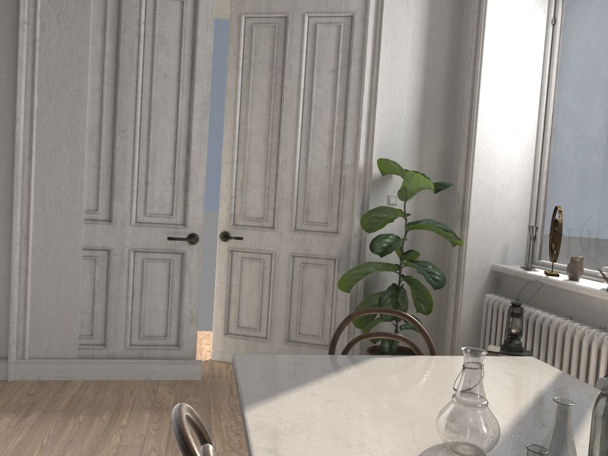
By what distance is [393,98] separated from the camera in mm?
3845

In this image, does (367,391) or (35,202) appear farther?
(35,202)

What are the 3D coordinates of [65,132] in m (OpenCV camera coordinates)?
(-1.56, -0.65, 3.44)

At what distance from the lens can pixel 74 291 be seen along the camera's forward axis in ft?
11.6

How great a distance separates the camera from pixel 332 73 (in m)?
3.87

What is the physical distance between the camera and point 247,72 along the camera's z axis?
400cm

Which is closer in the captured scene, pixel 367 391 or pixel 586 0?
pixel 367 391

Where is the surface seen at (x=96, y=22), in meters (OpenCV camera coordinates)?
(-1.37, -1.39, 3.47)

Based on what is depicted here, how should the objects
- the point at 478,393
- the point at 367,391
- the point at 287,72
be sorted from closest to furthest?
the point at 478,393
the point at 367,391
the point at 287,72

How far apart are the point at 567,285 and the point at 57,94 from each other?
332cm

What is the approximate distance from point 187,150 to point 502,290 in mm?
2393

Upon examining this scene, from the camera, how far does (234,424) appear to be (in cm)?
301

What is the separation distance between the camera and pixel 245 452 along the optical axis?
8.83ft

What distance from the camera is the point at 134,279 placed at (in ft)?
11.9

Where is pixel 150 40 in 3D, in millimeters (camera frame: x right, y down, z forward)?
(-1032, -1290, 3540)

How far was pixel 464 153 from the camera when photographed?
369cm

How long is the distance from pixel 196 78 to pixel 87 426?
2273 mm

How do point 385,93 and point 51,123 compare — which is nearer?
point 51,123

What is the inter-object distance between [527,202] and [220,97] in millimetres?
41202

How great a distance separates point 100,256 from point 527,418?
298 cm

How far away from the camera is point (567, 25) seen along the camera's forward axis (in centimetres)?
350

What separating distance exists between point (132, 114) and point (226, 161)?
794 millimetres

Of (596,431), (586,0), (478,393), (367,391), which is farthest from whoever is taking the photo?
(586,0)
